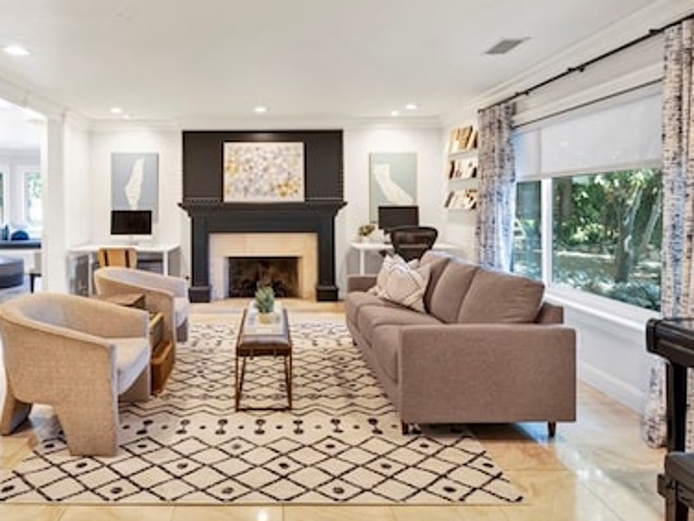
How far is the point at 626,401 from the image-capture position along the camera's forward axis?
4.01 meters

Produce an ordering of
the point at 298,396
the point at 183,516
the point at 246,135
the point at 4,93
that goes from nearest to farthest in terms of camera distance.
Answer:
the point at 183,516 → the point at 298,396 → the point at 4,93 → the point at 246,135

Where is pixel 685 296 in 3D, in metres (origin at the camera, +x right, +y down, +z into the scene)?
(1.78, 0.17, 3.15)

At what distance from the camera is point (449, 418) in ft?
10.5

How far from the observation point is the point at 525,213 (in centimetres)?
574

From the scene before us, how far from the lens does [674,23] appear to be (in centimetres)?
327

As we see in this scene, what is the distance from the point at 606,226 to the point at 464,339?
203 centimetres

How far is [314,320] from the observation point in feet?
20.4

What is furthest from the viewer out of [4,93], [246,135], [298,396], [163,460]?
[246,135]

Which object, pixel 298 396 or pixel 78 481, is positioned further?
pixel 298 396

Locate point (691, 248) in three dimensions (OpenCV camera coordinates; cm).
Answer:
(180, -9, 311)

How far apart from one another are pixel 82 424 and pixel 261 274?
16.6 feet

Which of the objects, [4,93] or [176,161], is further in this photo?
[176,161]

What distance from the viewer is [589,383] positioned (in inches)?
175

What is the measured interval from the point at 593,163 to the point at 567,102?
57 cm

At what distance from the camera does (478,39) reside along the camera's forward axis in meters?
3.94

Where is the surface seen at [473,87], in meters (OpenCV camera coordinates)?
(1.30, -1.84, 5.64)

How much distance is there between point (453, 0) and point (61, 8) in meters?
2.37

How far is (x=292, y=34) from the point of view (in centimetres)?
355

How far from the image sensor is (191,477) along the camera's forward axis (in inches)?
105

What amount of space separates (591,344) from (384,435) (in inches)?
78.9

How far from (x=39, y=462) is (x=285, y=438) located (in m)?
1.34

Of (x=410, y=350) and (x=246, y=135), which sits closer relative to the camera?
(x=410, y=350)
